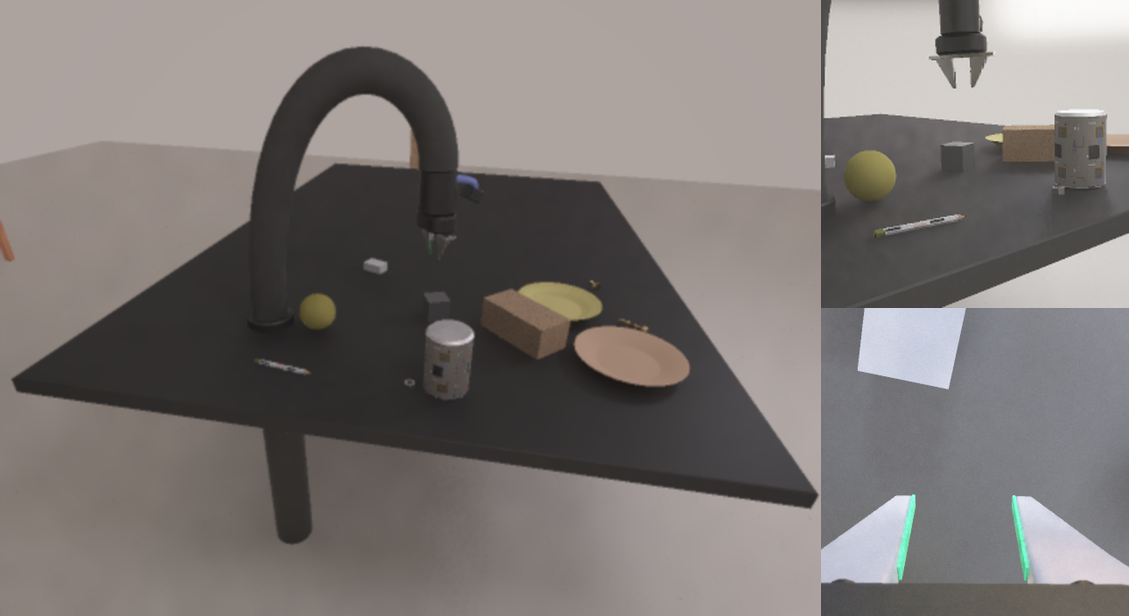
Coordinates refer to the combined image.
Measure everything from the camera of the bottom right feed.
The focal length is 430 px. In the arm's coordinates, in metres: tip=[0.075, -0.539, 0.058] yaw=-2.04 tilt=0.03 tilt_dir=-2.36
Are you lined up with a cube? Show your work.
Cube: pixel (911, 326)
Going straight down, the gripper lands at: (958, 360)
Offset right in the picture ≈ -0.022 m
Offset up in the picture ≈ 0.028 m
Picture right, in the arm's axes = (cos(yaw), sin(yaw)) = (cos(-2.04), sin(-2.04)) = (-0.452, -0.892)
Picture up, in the arm's axes = (-sin(yaw), cos(yaw)) = (0.892, -0.452)
Move = offset right * picture right + offset up * picture up = -0.022 * (-0.452, -0.892) + 0.028 * (0.892, -0.452) = (0.035, 0.007) m
New position = tip + move = (0.075, -0.539) + (0.035, 0.007) = (0.110, -0.532) m
Length of the move = sqrt(0.035^2 + 0.007^2) = 0.036 m
Lined up (within 0.02 m)? 0.036 >= 0.02, so no
